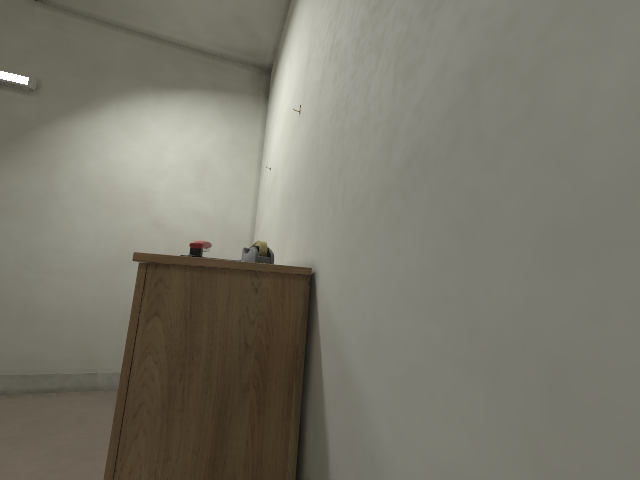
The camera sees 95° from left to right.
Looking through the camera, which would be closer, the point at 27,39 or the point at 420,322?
the point at 420,322

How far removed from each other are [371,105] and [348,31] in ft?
1.12

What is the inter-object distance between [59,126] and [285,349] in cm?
235.3

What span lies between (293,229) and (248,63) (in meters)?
2.08

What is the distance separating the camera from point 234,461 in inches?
28.08

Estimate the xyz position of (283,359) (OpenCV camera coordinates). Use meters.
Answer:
(-0.097, 0.317, 0.781)

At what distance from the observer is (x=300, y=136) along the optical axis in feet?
3.93

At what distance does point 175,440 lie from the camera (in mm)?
678

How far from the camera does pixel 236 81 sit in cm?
248.0

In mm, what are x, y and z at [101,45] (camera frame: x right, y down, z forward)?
(-1608, -1431, 2168)

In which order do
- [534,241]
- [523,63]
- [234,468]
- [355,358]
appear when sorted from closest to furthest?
[534,241] → [523,63] → [355,358] → [234,468]

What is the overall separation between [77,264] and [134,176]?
2.300ft

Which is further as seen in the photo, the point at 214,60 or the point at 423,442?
the point at 214,60

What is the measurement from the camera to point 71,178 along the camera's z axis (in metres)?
2.01

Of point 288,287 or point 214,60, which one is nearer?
point 288,287

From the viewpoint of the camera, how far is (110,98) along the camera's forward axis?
84.47 inches

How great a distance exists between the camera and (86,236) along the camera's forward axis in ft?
6.54

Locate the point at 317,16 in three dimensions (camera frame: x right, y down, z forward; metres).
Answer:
(-0.010, -0.881, 1.161)

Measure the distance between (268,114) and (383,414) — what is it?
2.42 metres

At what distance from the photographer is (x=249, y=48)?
2353 mm

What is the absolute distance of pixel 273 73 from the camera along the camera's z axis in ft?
7.97

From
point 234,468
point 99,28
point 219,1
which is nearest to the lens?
point 234,468

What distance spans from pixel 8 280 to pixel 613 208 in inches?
106.44
